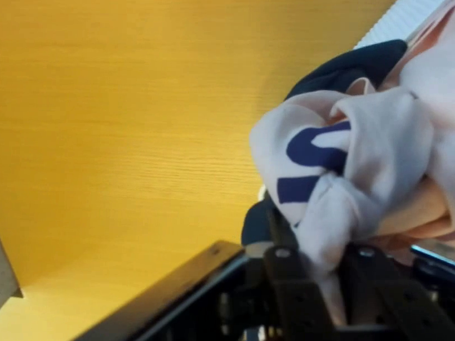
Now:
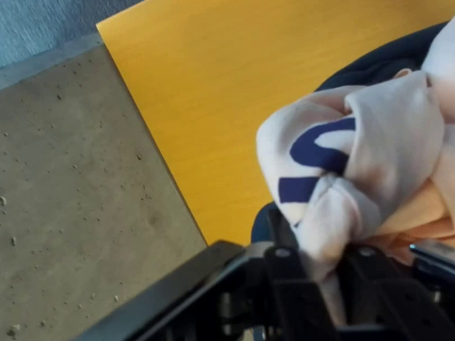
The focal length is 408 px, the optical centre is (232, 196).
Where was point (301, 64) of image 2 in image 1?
out of view
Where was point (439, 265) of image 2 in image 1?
on the gripper
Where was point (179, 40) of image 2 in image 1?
out of view
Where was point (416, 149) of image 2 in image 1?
moved
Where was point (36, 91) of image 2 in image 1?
out of view
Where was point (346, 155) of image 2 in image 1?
moved
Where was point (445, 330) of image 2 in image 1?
on the gripper
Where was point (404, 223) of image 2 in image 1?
moved
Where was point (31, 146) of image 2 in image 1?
out of view
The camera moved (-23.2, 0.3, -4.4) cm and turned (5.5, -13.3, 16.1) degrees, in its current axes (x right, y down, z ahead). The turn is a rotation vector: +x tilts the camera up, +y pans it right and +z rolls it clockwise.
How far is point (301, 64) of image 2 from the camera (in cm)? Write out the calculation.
Match in image 1: out of view, so can't triangulate
Depth by eye: about 60.1 cm
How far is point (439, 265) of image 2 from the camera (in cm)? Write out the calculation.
Match in image 1: it moves with the camera, so can't triangulate
Depth by eye: about 12.2 cm
